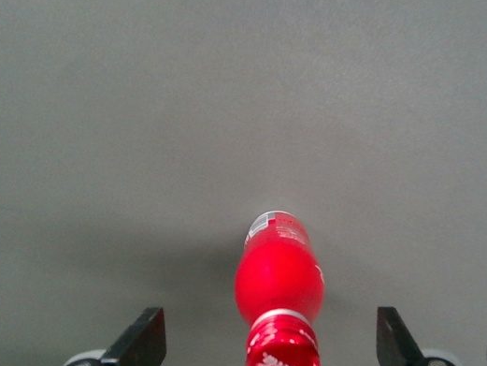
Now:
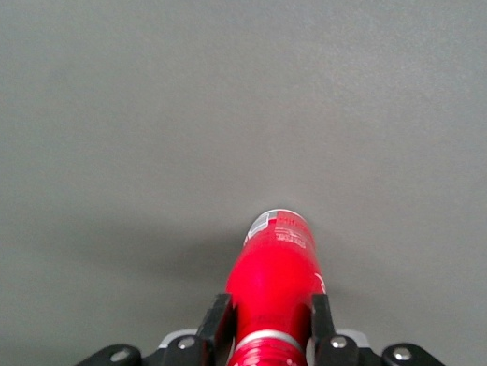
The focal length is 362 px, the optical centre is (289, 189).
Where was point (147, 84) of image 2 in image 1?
[152, 84]
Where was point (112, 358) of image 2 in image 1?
on the gripper
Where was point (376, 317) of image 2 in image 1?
[358, 313]
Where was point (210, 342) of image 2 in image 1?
on the gripper
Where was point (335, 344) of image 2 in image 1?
on the gripper
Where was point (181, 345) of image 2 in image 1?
on the gripper
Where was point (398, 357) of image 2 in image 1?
on the gripper
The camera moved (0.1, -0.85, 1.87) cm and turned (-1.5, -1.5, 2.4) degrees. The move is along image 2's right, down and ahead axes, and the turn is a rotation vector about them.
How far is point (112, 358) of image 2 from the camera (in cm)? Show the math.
Match in image 1: it moves with the camera, so can't triangulate
Depth by eye ≈ 10.0 cm
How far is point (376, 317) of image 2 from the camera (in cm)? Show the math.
Match in image 1: (358, 313)
Lens distortion: small
Without the rotation = (358, 313) rotated by (1.5, 1.5, -2.4) degrees = (372, 300)
Shift in y = 300 - 317 = -17 px
Pixels from centre = 300 - 189 = 111 px
Depth = (focal length · move down - pixels from centre · move ahead) / shift = (362 · (-0.85) - 111 · 1.87) / (-17) = (-307.7 - 207.57) / (-17) = -515.27 / (-17) = 30.3 cm
